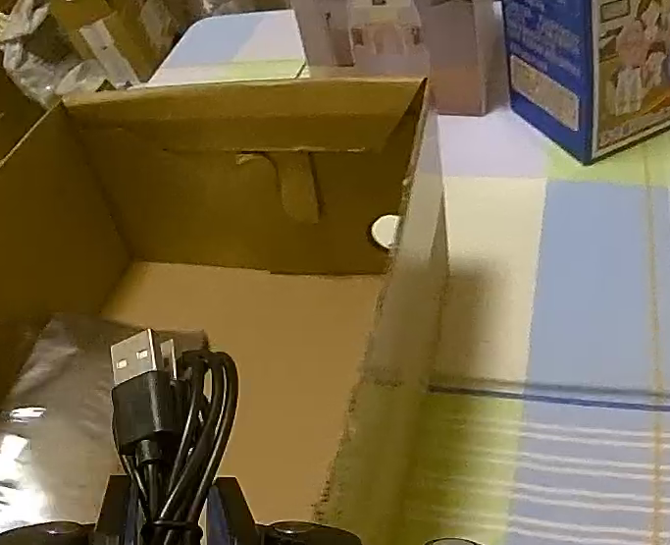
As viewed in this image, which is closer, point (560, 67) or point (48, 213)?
point (48, 213)

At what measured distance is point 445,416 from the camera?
13.95 inches

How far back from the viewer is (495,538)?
0.991ft

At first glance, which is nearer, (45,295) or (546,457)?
(546,457)

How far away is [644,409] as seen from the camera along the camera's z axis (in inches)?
13.30

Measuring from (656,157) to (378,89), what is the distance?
9.63 inches

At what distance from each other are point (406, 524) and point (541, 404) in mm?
92

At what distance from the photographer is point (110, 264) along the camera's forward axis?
44.5 cm

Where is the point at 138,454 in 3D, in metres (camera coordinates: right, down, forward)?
(-0.037, 0.035, 0.133)

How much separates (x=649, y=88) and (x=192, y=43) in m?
0.447

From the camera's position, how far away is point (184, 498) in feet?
0.409

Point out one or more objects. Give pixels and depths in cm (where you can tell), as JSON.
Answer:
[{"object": "checked counter", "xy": [615, 329], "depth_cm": 37.5}, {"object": "coiled black USB cable", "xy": [174, 427]}]

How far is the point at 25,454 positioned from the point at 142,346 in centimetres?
17.7

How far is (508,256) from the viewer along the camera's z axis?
0.428m

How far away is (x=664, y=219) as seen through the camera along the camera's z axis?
430mm

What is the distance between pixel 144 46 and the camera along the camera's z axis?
1.118 metres

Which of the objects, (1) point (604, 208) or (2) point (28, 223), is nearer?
(2) point (28, 223)

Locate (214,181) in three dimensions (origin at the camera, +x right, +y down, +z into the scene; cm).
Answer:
(-6.7, -5.1, 40.5)
